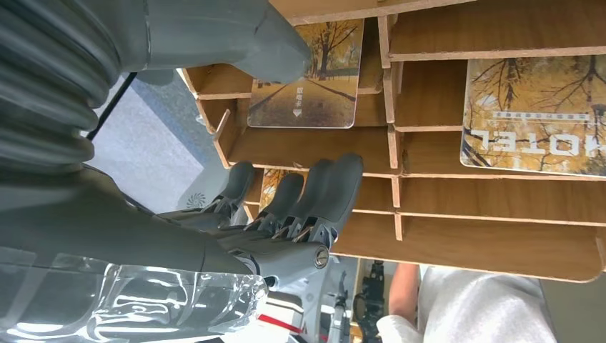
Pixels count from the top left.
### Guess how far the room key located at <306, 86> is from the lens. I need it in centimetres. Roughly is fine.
14

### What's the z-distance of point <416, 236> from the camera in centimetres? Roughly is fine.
19

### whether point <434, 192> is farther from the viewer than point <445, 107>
yes

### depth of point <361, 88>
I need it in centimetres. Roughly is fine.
14

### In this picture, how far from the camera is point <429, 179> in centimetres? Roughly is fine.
17

